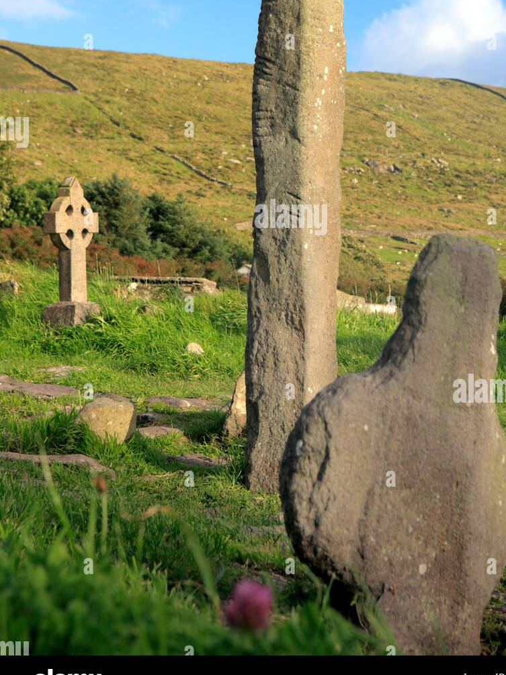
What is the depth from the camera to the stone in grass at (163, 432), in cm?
596.1
